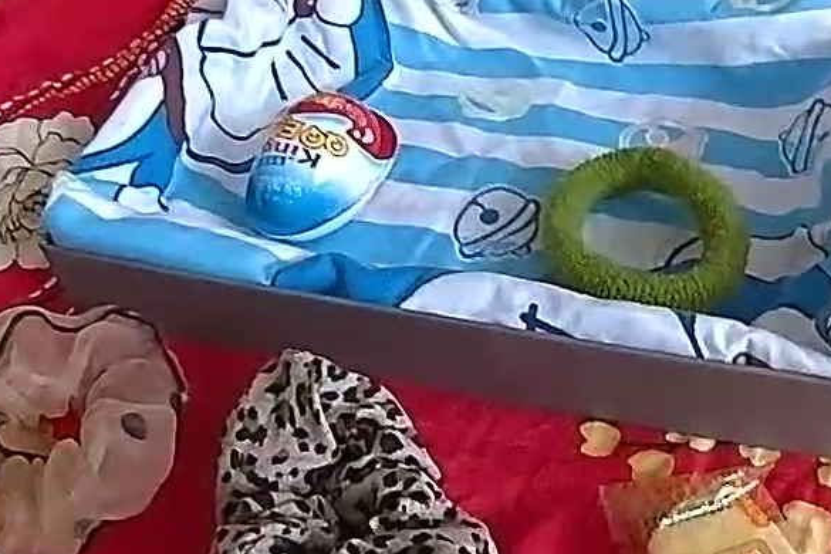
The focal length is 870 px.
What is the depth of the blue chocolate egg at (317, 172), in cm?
32.5
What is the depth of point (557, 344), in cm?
25.7
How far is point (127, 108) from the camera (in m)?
0.328
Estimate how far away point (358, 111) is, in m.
0.322
